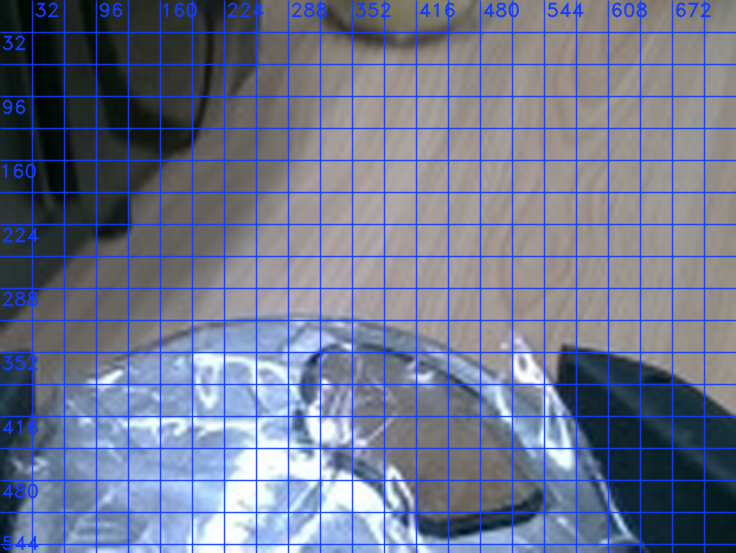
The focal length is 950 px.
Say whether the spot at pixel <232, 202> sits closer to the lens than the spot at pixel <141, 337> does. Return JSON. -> {"estimate": false}
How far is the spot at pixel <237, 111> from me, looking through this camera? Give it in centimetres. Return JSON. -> {"estimate_cm": 45.2}
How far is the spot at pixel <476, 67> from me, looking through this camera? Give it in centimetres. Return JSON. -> {"estimate_cm": 50.6}
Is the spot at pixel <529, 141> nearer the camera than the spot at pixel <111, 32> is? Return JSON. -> {"estimate": false}
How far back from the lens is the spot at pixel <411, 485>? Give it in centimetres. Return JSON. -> {"estimate_cm": 8.4}
